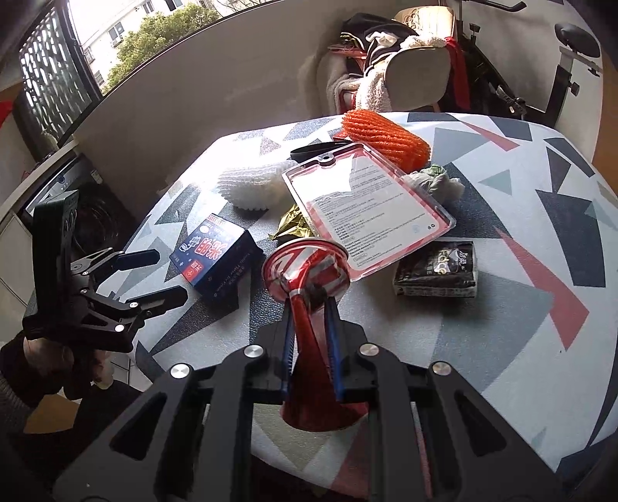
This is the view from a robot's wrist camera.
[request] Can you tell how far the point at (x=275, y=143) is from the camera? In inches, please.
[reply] Somewhere near 19 inches.
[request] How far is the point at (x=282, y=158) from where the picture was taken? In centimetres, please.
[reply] Close to 41 centimetres.
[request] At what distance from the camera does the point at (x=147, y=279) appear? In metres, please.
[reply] Somewhere near 0.31 metres.
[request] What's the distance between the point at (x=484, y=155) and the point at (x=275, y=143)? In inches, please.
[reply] 16 inches or so.
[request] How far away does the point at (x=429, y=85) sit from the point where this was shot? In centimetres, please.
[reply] Roughly 64 centimetres.
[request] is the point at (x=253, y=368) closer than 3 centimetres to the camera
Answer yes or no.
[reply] no
